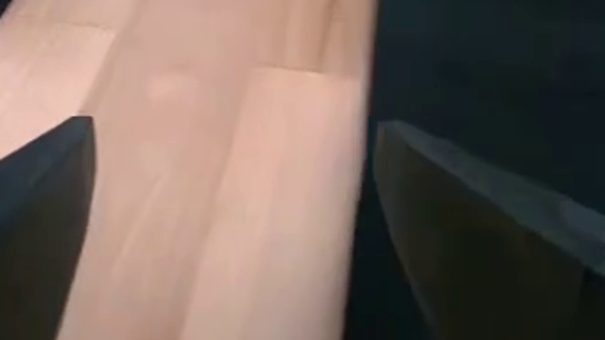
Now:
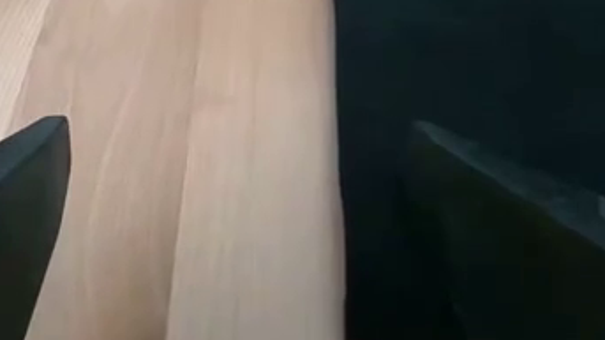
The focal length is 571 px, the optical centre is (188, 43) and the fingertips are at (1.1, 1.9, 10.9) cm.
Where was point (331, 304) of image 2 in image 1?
out of view
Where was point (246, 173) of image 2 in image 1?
[257, 280]
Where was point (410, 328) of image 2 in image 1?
out of view
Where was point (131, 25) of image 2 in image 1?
[169, 116]
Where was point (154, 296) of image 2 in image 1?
out of view
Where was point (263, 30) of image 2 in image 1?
[293, 148]
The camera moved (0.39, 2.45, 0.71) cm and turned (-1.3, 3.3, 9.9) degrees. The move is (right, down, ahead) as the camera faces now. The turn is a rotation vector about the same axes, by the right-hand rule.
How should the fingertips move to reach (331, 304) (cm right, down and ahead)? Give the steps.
Match in image 1: out of view, so can't triangulate
Depth ≈ 10.7 cm
Right of the camera = (x - centre x) · depth / focal length = (331 - 188) · 10.7 / 571 = 2.7 cm
Down from the camera = (y - centre y) · depth / focal length = (304 - 43) · 10.7 / 571 = 4.9 cm
From the fingertips = (right, down, depth) - fingertips = (2.7, 4.9, 10.7) - (1.1, 1.9, 10.9) = (1.6, 3.0, -0.2) cm
Would the fingertips close on that exact spot? no
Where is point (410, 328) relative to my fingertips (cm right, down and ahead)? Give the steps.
Match in image 1: out of view, so can't triangulate
Depth ≈ 10.1 cm
Right of the camera = (x - centre x) · depth / focal length = (410 - 188) · 10.1 / 571 = 3.9 cm
Down from the camera = (y - centre y) · depth / focal length = (328 - 43) · 10.1 / 571 = 5.0 cm
From the fingertips = (right, down, depth) - fingertips = (3.9, 5.0, 10.1) - (1.1, 1.9, 10.9) = (2.8, 3.1, -0.8) cm
Would the fingertips close on that exact spot? no
